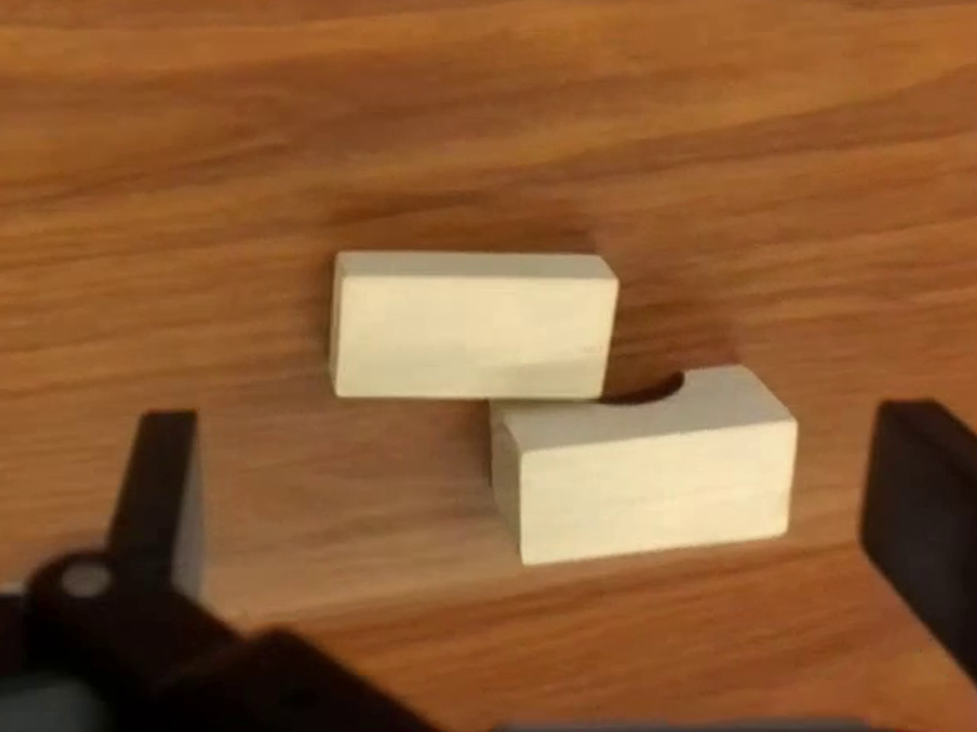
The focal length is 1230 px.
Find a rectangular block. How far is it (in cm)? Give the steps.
Position in the image: (461, 327)
Edges: (332, 324), (612, 324)
Size in pixels = 612 - 332 = 280 px
Physical size ≈ 6.2 cm
Distance = focal length · physical size / size in pixels = 1230 · 6.2 / 280 = 27.2 cm
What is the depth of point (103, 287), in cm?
27.9
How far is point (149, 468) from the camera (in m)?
0.136
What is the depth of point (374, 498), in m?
0.308
